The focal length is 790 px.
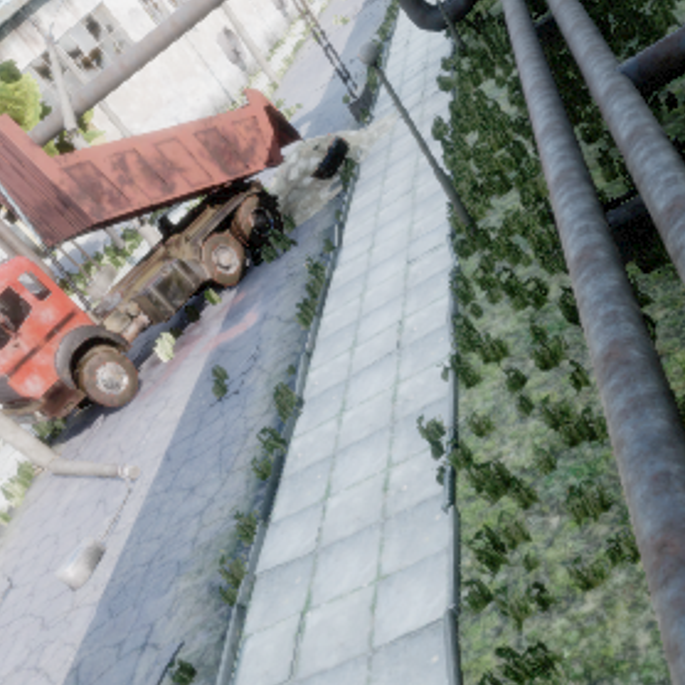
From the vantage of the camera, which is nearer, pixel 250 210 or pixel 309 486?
pixel 309 486

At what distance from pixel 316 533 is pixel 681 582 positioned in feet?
20.1

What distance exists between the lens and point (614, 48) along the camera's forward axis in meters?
17.2

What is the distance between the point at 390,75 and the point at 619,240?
22395 mm

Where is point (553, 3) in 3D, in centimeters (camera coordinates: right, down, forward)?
(468, -709, 1853)

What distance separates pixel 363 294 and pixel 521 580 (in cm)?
921

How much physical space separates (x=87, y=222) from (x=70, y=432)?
4.95 meters

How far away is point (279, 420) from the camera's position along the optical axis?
1351 centimetres

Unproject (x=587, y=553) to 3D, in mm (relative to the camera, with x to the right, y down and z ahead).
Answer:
(2251, 1923, 6815)

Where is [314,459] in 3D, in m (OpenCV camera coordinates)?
(-0.39, 1.76, 11.64)

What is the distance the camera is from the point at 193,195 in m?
23.0

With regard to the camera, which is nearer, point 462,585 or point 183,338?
point 462,585

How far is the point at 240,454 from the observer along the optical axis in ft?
44.0

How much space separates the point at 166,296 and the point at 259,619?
12.1 meters

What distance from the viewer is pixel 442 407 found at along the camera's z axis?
34.5 ft

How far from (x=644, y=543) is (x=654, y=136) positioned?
639 centimetres

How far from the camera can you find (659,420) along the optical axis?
5.77 metres

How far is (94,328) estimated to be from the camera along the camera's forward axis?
19.2 metres

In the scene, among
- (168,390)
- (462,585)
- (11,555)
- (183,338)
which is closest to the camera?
(462,585)

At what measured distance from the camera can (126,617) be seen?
1140cm

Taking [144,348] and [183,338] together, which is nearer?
[183,338]

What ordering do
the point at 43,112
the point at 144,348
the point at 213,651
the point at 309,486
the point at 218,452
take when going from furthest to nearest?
the point at 43,112 → the point at 144,348 → the point at 218,452 → the point at 309,486 → the point at 213,651

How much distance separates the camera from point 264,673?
831 cm
